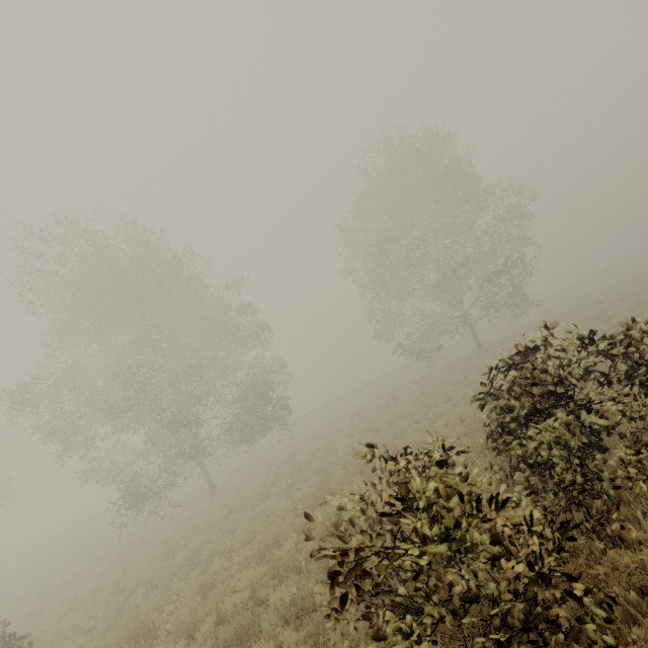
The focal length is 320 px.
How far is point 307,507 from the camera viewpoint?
1016cm

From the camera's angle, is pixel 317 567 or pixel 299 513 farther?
pixel 299 513

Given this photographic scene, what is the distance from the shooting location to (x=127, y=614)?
26.5ft

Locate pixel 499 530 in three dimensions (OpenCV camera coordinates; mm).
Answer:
(1575, 1847, 2904)

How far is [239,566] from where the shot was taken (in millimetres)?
8625

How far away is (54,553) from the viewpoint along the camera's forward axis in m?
24.3

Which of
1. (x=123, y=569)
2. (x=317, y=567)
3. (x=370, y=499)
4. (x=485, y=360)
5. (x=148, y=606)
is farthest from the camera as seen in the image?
(x=485, y=360)

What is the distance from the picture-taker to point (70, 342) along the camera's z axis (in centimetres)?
1966

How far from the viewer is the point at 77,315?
1867cm

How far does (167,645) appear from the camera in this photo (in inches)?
252

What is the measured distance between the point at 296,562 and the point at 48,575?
18431 mm

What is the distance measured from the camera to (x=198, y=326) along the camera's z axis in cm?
2167

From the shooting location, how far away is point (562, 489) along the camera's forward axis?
4062 mm

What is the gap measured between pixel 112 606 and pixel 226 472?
54.3ft

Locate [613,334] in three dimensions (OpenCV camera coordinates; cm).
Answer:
(391, 14, 438)

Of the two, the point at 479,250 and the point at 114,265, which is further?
the point at 479,250

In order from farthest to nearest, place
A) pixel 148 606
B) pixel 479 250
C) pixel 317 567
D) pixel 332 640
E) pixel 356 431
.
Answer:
pixel 479 250 > pixel 356 431 > pixel 148 606 > pixel 317 567 > pixel 332 640

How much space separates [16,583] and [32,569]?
11.1 ft

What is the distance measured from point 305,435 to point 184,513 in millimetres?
9852

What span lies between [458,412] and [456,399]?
2.72 metres

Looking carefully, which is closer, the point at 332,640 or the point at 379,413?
the point at 332,640
